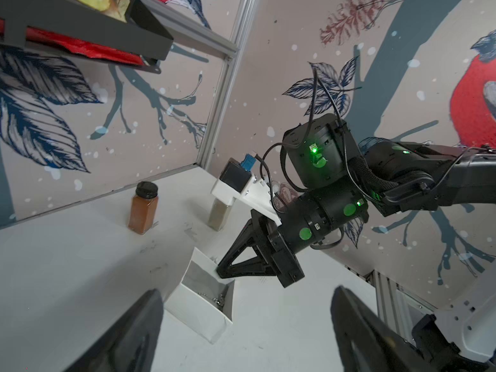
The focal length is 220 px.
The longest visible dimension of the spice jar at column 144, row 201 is 11.2cm.
